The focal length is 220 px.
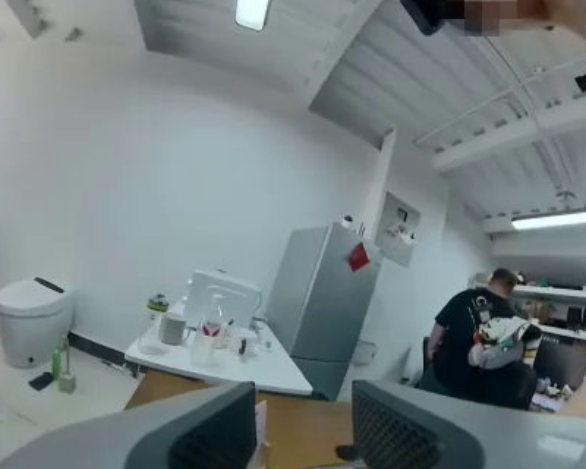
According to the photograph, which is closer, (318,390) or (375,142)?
(318,390)

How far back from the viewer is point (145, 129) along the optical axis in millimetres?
1712

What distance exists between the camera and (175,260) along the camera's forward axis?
163.9 cm

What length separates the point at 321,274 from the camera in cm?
128.5

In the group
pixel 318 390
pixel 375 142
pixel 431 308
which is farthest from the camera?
pixel 375 142

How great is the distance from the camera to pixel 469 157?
73.99 inches

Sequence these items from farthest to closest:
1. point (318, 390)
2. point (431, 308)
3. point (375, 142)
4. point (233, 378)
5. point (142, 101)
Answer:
1. point (375, 142)
2. point (431, 308)
3. point (142, 101)
4. point (318, 390)
5. point (233, 378)

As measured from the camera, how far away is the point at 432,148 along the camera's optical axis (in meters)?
2.300

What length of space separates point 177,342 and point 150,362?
0.572 feet

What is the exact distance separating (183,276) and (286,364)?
1.197 meters

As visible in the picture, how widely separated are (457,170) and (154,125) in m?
3.275

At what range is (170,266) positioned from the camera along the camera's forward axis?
162.3cm

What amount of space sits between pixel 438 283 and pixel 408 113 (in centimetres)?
189.5

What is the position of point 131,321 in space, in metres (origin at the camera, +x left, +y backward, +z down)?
(1.317, -1.468, 0.641)

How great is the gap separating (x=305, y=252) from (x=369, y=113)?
5.879 feet

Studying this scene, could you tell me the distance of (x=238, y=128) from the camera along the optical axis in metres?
1.940

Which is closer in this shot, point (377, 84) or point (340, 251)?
point (340, 251)

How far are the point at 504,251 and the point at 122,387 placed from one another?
501.6 centimetres

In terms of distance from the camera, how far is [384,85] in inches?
73.13

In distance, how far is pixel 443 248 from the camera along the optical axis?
2424 mm

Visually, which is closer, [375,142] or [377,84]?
[377,84]

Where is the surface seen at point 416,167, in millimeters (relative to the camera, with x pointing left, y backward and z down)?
(-1320, -2230, -767)

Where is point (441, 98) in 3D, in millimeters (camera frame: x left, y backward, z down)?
(-1306, -1697, -1297)
